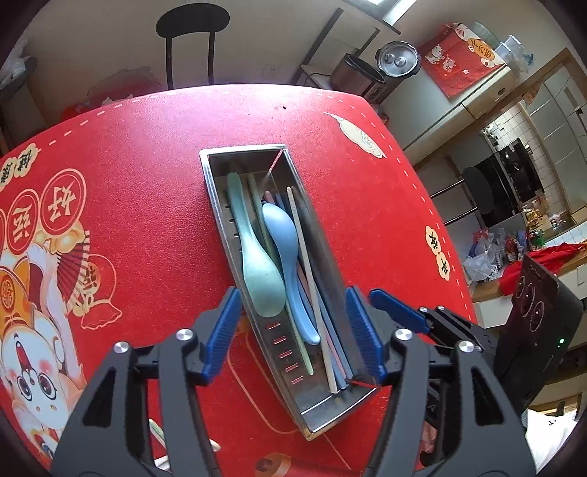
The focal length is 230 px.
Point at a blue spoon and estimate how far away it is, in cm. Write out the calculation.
Position in the image: (282, 229)
Edges: (274, 205), (314, 344)
Size in the image = sqrt((314 - 274)^2 + (344 - 205)^2) = 145 px
Physical size: about 14.4 cm
Distance from the camera = focal length * physical size / size in the image = 230 * 14.4 / 145 = 22.8 cm
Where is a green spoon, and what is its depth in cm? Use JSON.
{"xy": [263, 282], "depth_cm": 19.8}
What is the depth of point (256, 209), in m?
0.238
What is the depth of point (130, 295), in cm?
15.9
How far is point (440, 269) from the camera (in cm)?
36.2
